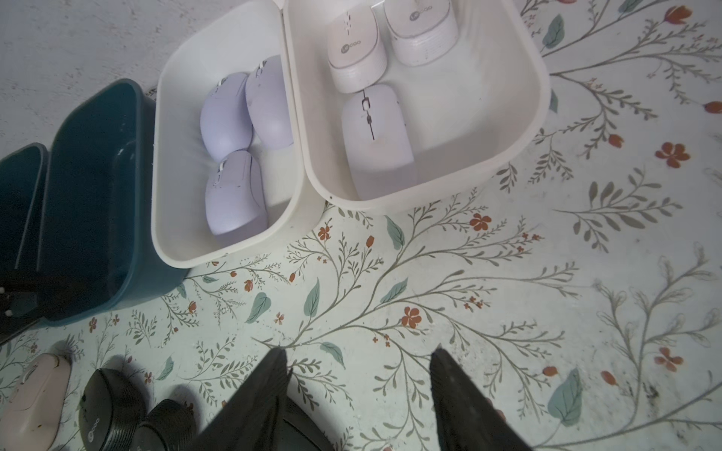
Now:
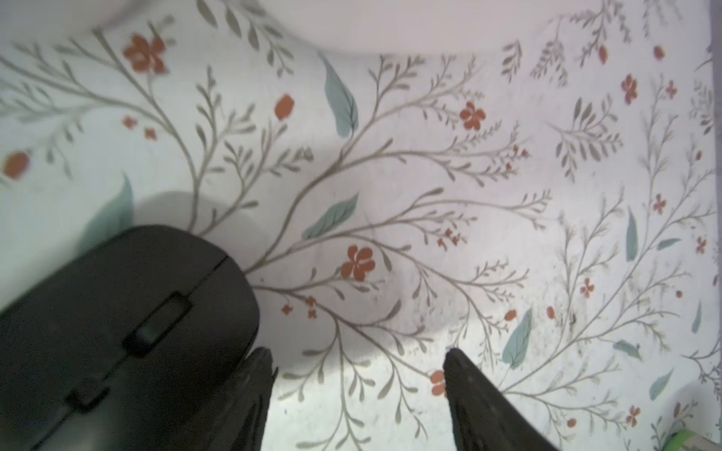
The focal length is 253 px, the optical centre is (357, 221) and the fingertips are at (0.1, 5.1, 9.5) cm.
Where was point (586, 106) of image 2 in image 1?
[604, 186]
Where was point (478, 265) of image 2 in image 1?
[504, 324]
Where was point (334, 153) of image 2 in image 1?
[393, 258]
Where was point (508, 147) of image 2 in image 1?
[517, 235]
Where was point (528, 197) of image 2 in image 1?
[548, 269]
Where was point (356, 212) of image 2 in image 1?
[407, 288]
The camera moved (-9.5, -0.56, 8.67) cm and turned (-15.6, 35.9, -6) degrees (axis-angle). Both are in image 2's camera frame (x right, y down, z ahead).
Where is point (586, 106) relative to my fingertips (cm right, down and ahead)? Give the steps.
Same point in image 1: (604, 186)
Lens distortion: small
Corrected for the turn = (604, 186) rotated by (15.6, -35.9, 6) degrees = (404, 144)
Disparity in x = 404 − 586 = -182 px
Pixels from centre = 404 − 357 = 47 px
Depth = (focal length × move right − pixels from centre × move ahead) ÷ disparity = (253 × (-9.5) − 47 × 8.67) ÷ (-182) = (-2403.5 − 407.49) ÷ (-182) = -2810.99 ÷ (-182) = 15.4 cm
Right of the camera ≈ 13.9 cm
Down from the camera ≈ -6.6 cm
Offset = (right, down, depth) − fingertips = (13.9, -6.6, 15.4) − (0.1, 5.1, 9.5) = (13.8, -11.7, 5.9) cm
Would closing now pinch that exact spot? no
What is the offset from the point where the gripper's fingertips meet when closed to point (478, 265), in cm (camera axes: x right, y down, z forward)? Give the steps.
Same point in image 1: (504, 324)
Lens distortion: small
Corrected for the turn = (504, 324) rotated by (15.6, -35.9, 6) degrees = (322, 245)
Disparity in x = 322 − 478 = -156 px
Pixels from centre = 322 − 357 = -35 px
Depth = (focal length × move right − pixels from centre × move ahead) ÷ disparity = (253 × (-9.5) − (-35) × 8.67) ÷ (-156) = (-2403.5 − (-303.45)) ÷ (-156) = -2100.05 ÷ (-156) = 13.5 cm
Right of the camera ≈ 6.5 cm
Down from the camera ≈ 2.2 cm
Offset = (right, down, depth) − fingertips = (6.5, 2.2, 13.5) − (0.1, 5.1, 9.5) = (6.4, -2.9, 4.0) cm
Would closing now pinch that exact spot? no
